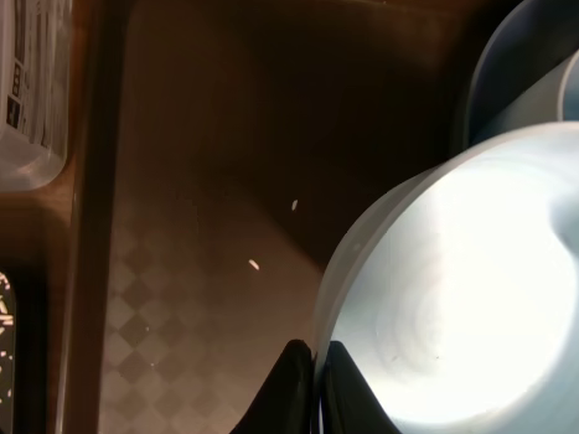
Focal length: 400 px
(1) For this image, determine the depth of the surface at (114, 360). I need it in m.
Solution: Approx. 0.198 meters
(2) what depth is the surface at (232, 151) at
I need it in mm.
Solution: Approx. 215 millimeters
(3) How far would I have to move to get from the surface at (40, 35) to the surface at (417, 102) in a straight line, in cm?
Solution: Approx. 18.8 centimeters
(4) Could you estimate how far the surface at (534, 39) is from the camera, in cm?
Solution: Approx. 20.6 centimeters
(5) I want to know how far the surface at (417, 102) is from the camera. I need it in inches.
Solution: Approx. 9.1 inches
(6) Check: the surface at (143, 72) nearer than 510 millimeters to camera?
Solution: Yes
